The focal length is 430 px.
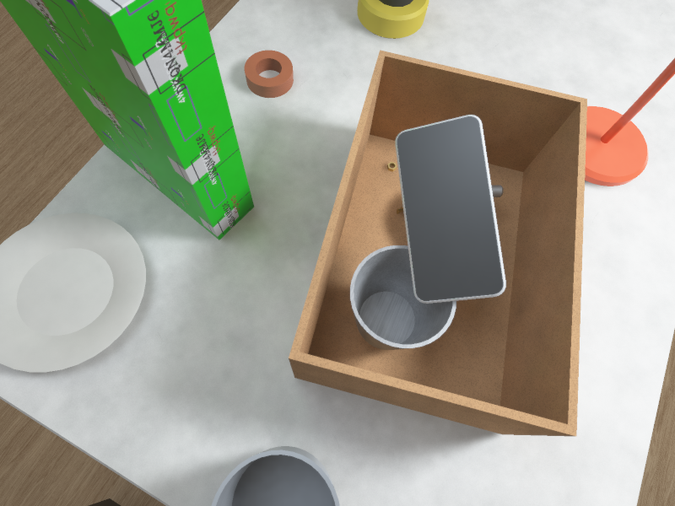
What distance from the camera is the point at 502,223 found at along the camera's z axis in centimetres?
47.8

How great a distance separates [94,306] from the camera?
1.365ft

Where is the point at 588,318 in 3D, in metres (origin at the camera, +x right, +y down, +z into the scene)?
(0.261, 0.068, 0.444)

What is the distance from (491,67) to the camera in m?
0.571

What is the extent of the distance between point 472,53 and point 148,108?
0.464m

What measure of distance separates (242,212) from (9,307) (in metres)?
0.237

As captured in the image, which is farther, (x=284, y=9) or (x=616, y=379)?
(x=284, y=9)

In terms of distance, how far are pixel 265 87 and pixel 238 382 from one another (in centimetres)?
34.0

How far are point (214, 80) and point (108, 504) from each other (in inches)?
45.27

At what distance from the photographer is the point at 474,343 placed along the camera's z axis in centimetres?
42.4

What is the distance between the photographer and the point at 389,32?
56.9 cm

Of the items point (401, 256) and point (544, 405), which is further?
point (401, 256)

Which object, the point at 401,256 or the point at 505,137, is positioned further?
the point at 505,137

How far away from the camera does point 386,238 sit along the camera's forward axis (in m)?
0.463

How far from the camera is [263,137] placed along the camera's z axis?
50.8cm

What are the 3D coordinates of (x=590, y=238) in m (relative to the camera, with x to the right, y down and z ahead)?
(0.284, -0.017, 0.481)

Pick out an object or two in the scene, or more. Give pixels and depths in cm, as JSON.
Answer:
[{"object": "phone", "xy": [450, 212], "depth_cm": 34.8}, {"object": "plate", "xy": [67, 290], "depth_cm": 42.1}, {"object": "cup", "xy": [394, 303], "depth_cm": 43.2}]

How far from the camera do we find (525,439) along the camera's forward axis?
1.298ft
